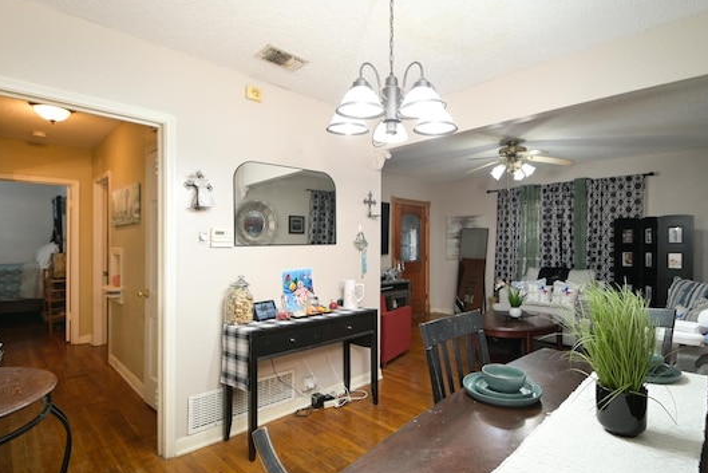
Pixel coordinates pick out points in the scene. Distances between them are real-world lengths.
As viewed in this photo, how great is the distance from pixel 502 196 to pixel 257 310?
4.76m

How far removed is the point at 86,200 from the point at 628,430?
5.74 meters

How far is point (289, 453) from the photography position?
2.29 m

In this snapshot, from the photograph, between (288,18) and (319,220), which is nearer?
(288,18)

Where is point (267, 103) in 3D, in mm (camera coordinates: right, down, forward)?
(-627, -969, 2806)

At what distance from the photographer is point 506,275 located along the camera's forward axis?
5.90 metres

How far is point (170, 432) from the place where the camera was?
2320mm

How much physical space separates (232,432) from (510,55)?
3040 mm

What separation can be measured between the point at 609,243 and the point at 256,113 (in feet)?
15.7

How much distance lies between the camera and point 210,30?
2137 millimetres

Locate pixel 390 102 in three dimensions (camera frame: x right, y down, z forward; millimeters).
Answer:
(147, -526, 1477)

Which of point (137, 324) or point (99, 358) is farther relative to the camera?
point (99, 358)

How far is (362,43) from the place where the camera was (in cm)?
222

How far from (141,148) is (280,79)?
147 cm

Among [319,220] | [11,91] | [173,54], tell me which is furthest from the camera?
[319,220]

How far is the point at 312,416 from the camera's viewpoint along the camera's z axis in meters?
2.79

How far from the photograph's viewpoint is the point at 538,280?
16.5ft

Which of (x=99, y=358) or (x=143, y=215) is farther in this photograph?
(x=99, y=358)

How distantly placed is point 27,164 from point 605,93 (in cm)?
571

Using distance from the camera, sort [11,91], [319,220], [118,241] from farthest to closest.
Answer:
[118,241] → [319,220] → [11,91]

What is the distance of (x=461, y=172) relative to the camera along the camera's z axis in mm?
5946

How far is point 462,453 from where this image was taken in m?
0.96

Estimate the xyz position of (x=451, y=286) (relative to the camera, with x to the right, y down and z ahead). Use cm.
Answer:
(181, 91, 677)
